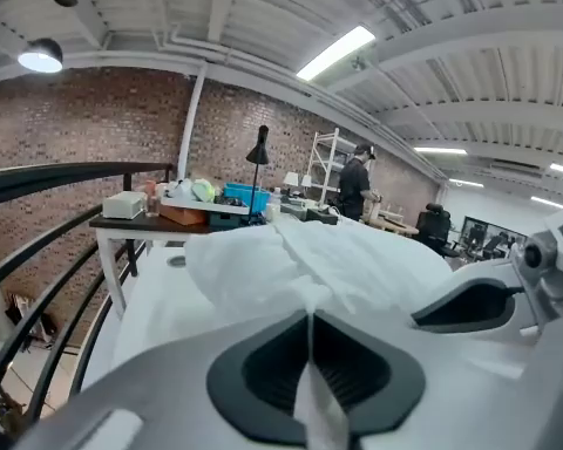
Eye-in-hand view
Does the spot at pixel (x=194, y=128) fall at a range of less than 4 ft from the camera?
Nope.
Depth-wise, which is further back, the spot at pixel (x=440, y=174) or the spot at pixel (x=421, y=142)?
spot at pixel (x=440, y=174)
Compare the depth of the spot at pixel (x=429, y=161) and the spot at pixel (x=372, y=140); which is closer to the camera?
spot at pixel (x=372, y=140)
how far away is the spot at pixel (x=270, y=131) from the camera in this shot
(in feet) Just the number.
9.3
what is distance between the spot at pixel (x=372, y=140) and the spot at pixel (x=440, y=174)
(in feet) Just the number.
10.3
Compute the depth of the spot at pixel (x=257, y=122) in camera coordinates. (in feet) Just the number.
8.9
